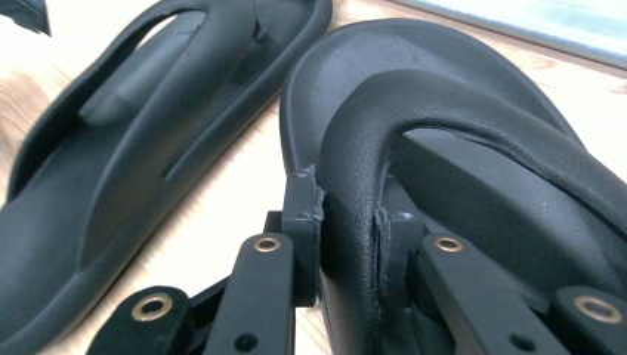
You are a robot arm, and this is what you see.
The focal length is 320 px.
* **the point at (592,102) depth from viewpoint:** 149 millimetres
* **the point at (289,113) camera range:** 168 millimetres
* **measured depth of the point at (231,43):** 155 millimetres
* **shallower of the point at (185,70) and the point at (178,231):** the point at (185,70)
